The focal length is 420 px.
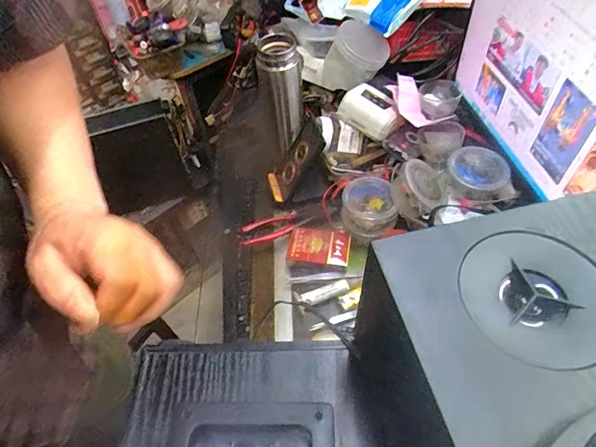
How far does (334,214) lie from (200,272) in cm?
80.9

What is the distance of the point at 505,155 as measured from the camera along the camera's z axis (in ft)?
1.852

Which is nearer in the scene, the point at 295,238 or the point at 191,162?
the point at 295,238

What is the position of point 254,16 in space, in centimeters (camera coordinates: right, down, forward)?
(-9.5, -44.7, 89.8)

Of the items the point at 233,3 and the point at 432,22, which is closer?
the point at 432,22

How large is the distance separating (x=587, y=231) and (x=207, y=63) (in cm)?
99.1

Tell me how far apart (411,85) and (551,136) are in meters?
0.223

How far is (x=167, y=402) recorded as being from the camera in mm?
259

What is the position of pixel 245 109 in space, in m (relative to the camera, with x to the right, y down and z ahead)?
(-0.127, -0.274, 1.004)

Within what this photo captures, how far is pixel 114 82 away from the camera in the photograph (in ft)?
3.827

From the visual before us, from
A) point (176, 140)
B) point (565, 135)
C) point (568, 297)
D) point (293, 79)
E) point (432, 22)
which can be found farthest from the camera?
point (176, 140)

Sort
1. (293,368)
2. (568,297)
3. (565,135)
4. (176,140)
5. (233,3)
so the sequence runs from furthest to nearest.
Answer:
(176,140), (233,3), (565,135), (293,368), (568,297)

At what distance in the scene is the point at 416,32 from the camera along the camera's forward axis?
0.625 m

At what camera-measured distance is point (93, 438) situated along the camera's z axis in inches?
32.57

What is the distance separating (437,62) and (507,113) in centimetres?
19.2

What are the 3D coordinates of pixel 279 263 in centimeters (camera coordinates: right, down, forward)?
(-2.7, 6.0, 62.0)

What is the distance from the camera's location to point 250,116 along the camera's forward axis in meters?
1.000

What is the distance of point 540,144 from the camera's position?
501 millimetres

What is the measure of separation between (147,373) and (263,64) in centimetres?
46.2

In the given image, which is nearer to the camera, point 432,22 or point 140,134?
point 432,22

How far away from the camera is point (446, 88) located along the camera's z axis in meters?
0.653

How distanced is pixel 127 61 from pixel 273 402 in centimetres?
106.5

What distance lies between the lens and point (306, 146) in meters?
0.622
